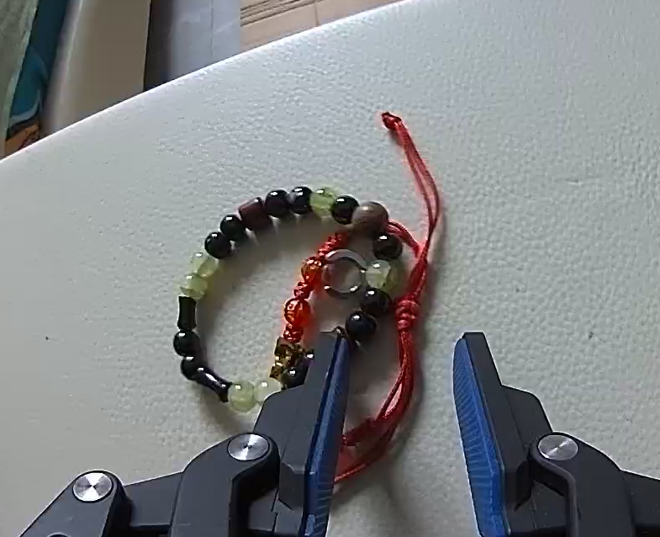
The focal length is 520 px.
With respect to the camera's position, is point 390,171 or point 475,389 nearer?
point 475,389

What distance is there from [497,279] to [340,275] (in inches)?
1.59

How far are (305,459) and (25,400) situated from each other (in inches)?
5.07

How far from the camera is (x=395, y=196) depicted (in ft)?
0.459

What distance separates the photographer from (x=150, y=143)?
0.170 metres

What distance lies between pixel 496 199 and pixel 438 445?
2.58 inches

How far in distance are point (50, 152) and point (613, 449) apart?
216mm

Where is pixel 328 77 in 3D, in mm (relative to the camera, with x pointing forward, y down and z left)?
(158, -60, 1)

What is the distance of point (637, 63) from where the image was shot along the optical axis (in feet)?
0.422

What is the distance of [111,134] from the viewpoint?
0.177 metres

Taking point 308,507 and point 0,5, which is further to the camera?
point 0,5

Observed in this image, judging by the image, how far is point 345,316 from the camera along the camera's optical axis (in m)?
0.134

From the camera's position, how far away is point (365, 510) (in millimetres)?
120

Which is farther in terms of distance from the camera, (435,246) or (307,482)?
(435,246)

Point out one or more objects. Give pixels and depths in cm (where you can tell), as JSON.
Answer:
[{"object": "red cord bracelet", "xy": [402, 314]}, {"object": "black-and-green bead bracelet", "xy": [229, 305]}, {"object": "cream table", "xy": [641, 188], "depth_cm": 12.0}]

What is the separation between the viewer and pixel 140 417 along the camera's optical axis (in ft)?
0.470

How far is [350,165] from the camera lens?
0.147 m

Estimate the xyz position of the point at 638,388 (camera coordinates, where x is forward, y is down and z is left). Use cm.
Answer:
(10.8, 3.1, -7.4)
